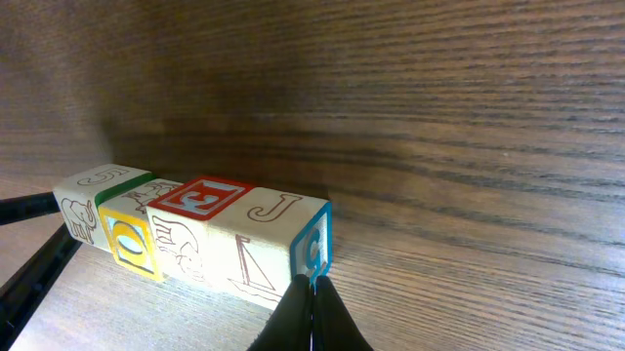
Operator: Estimate depth: the point at (x=158, y=98).
Robot: approximately 13.5 cm
Operator: For the point at (x=189, y=290) and the point at (x=580, y=70), how much farther from the camera is the first?
Robot: approximately 10.9 cm
Operator: What is the depth value of the point at (x=104, y=151)?
Robot: approximately 16.8 cm
Operator: What distance is the point at (x=445, y=259) from the camera at?
Robot: approximately 10.1 cm
Operator: At what distance from the camera does the point at (x=80, y=214) appear?
Robot: approximately 13.3 cm
Operator: What's the depth of the point at (x=553, y=120) in this frame?
Robot: approximately 7.6 cm
Operator: The point at (x=104, y=151) is how far from the point at (x=80, y=214)?
Robot: approximately 4.7 cm
